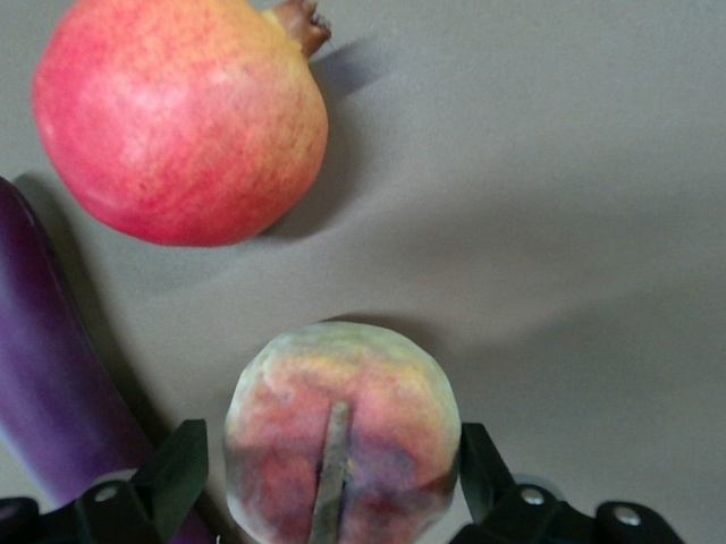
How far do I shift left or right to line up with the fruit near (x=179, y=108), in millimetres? 32mm left.
